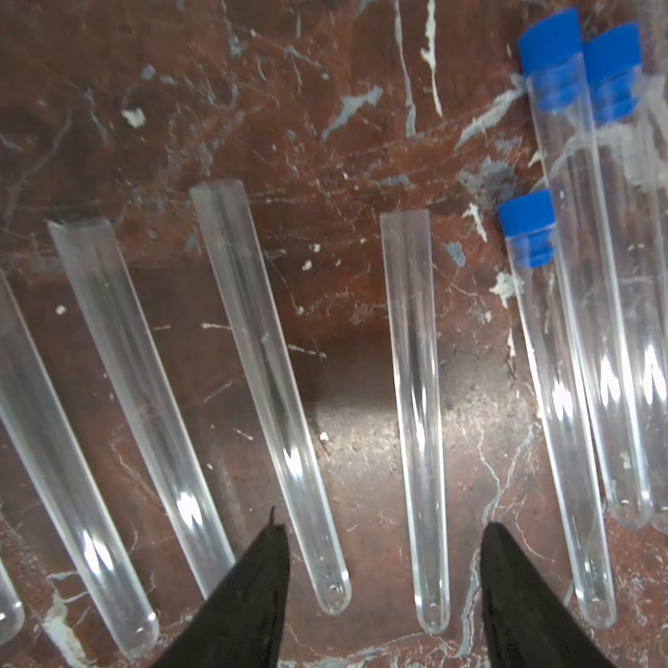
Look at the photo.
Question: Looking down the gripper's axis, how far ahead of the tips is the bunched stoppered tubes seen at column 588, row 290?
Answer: 5.7 cm

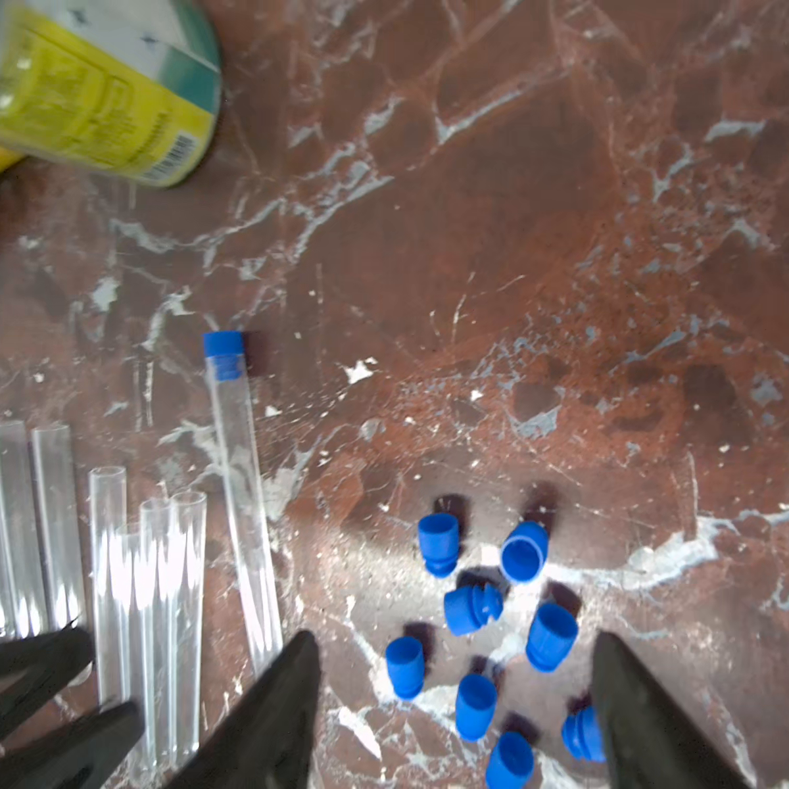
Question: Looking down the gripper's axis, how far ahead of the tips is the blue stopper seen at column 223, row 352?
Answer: 12.0 cm

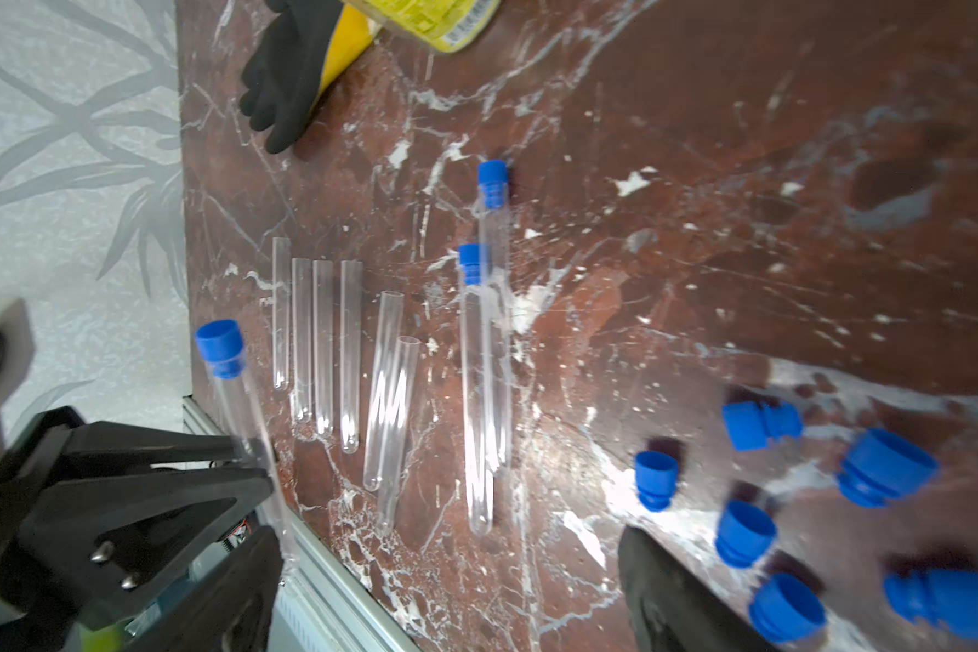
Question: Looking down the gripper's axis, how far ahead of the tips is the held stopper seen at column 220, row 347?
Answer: 6.3 cm

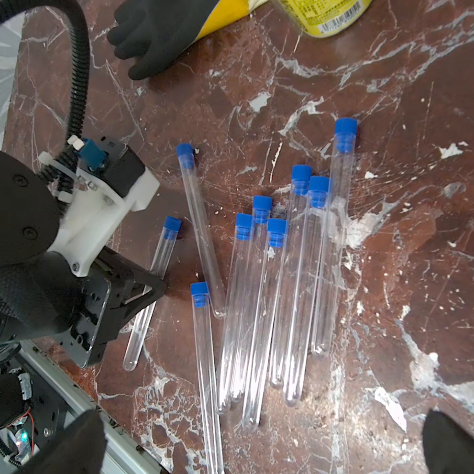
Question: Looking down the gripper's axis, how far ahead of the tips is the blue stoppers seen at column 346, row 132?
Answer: 17.3 cm

